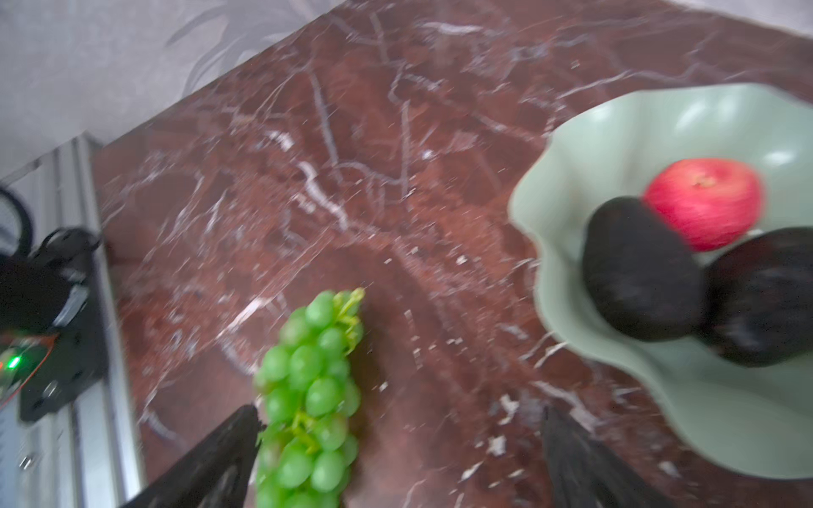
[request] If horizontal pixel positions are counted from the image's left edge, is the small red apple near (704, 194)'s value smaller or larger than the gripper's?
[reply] larger
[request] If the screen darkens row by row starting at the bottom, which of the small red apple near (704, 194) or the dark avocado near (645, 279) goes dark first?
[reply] the dark avocado
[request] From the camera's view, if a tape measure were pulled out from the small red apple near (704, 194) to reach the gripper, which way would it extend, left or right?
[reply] left
